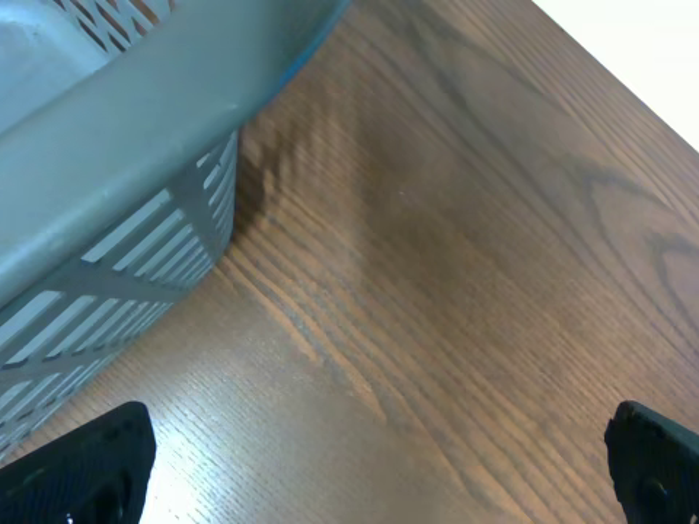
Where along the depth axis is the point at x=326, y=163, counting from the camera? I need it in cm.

The depth is 35.8cm.

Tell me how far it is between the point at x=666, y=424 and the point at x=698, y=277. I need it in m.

Around 0.389m, point to point.

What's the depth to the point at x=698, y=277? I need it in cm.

37.9cm from the camera.

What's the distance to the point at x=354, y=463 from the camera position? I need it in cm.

I'd say 32.3cm.

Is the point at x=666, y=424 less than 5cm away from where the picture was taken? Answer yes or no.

no

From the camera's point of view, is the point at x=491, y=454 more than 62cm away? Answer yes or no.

no

